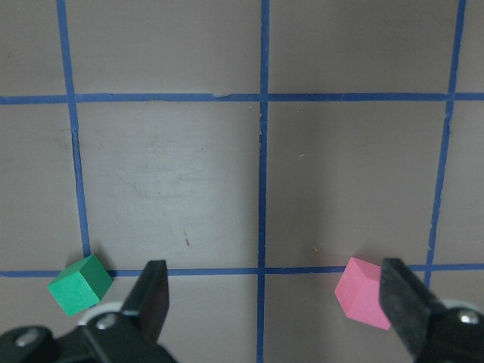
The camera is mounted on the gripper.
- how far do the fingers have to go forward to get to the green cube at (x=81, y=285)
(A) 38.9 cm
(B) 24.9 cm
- B
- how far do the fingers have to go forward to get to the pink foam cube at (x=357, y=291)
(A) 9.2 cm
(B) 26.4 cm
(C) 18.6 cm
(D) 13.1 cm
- B
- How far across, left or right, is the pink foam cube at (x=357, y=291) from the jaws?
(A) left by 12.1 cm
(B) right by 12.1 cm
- B
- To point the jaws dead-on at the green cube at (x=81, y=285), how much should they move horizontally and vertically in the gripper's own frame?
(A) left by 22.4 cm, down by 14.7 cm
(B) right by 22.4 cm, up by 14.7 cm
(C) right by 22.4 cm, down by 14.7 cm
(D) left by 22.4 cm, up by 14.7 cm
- A
